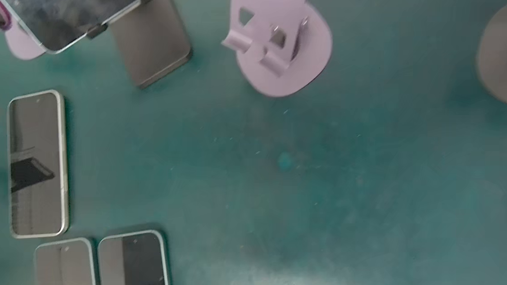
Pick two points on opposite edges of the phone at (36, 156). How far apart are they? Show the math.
Real span ~ 15.1 cm
Opposite edges: (35, 93), (39, 236)
Apparent span = sqrt((39 - 35)**2 + (236 - 93)**2) = 143 px
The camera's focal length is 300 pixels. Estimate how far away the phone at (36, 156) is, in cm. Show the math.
Depth = focal length * real span / apparent span = 300 * 15.1 / 143 = 31.7 cm
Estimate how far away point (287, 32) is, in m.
0.21
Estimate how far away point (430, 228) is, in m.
0.24
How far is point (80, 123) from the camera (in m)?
0.33
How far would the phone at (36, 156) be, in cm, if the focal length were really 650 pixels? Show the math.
Depth = focal length * real span / apparent span = 650 * 15.1 / 143 = 68.6 cm
